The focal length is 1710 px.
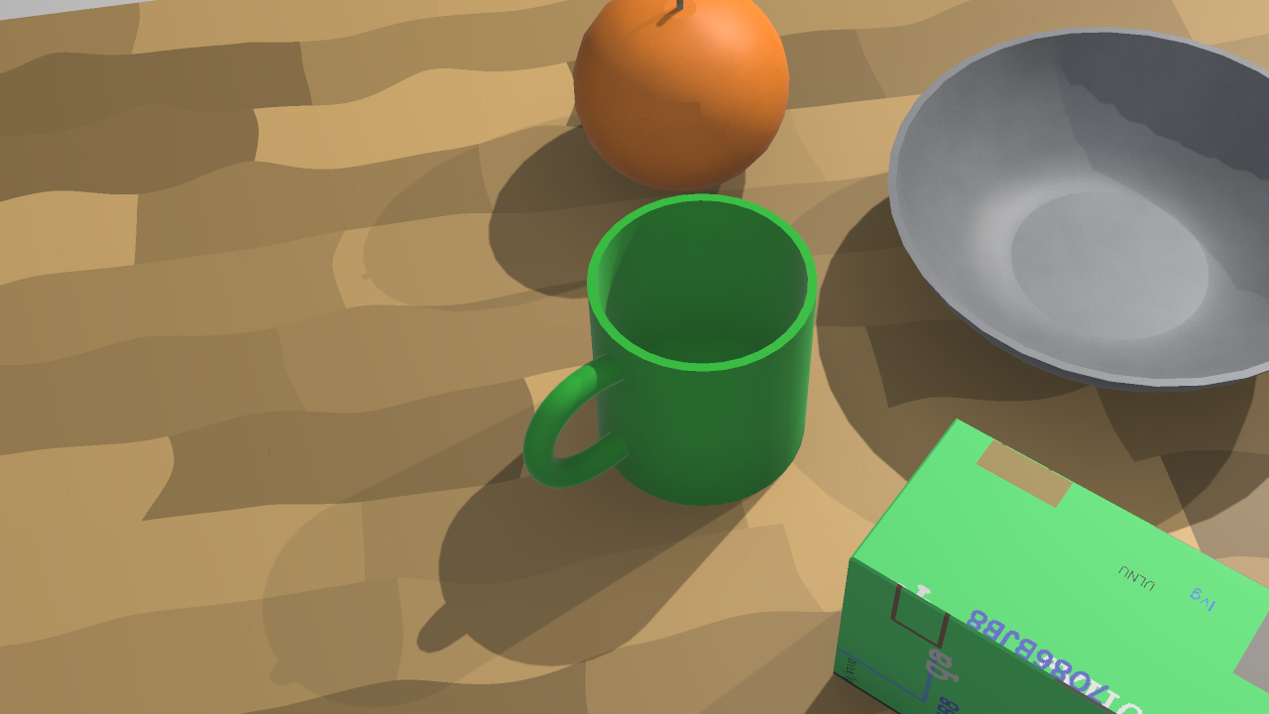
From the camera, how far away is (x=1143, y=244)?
63.8cm

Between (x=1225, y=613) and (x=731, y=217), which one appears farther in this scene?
(x=731, y=217)

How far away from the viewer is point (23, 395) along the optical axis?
0.61 meters

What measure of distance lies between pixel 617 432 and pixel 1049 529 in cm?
15.0

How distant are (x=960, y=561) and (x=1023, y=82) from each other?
0.24 metres

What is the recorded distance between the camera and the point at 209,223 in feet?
2.17

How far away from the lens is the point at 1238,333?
0.60m

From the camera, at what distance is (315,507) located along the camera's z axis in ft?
1.91

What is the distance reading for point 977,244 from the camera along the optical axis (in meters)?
0.64

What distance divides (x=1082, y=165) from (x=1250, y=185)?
6.2cm

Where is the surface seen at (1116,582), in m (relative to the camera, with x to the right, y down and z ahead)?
(0.134, 0.063, 0.475)

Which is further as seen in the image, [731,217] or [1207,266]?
[1207,266]

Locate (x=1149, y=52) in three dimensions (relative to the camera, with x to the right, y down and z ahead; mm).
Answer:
(196, -116, 651)

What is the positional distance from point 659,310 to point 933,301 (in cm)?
10.5

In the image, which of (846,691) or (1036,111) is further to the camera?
(1036,111)

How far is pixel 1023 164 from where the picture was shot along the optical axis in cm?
65.7

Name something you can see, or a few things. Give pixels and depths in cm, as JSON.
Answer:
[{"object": "bowl", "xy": [1096, 205], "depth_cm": 65.0}]

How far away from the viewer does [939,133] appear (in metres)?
0.64
